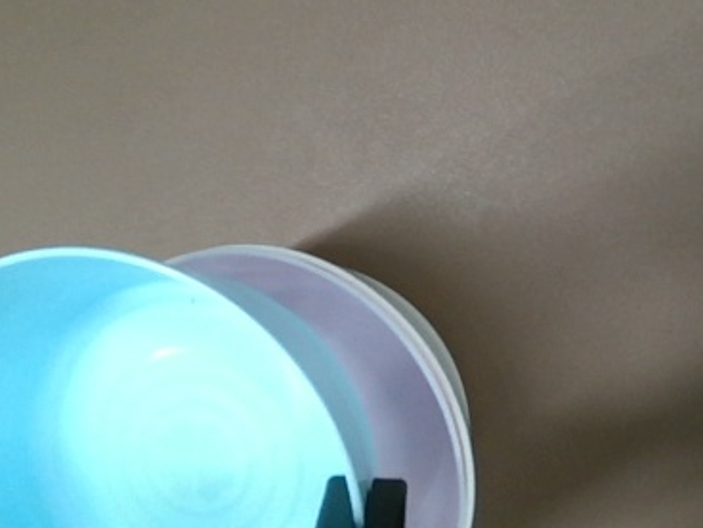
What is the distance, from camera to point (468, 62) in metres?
0.215

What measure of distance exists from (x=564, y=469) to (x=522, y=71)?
118 millimetres

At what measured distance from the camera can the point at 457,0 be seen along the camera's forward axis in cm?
21.5

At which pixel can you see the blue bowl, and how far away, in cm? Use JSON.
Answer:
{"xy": [90, 444], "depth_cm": 20.2}

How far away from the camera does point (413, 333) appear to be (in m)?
0.215

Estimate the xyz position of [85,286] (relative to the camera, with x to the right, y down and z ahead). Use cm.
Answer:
(-6.2, 0.5, 17.9)

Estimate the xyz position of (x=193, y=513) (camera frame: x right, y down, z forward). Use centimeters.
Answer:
(-4.1, 6.6, 20.0)

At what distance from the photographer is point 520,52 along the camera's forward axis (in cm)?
20.9

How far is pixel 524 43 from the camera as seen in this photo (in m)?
0.208

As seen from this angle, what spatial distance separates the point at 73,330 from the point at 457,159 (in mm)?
115

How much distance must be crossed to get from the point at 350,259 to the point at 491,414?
6.5 centimetres

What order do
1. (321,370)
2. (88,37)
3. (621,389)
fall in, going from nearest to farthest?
1. (321,370)
2. (621,389)
3. (88,37)

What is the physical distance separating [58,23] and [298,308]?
13.8 centimetres

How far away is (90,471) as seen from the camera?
20.3cm

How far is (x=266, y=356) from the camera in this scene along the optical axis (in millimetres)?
189

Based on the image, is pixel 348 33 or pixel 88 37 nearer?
pixel 348 33

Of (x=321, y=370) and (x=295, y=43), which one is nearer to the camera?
(x=321, y=370)

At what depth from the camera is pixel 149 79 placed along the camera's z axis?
0.843 feet

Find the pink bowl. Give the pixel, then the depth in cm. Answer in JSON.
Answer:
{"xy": [400, 395], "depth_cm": 22.1}
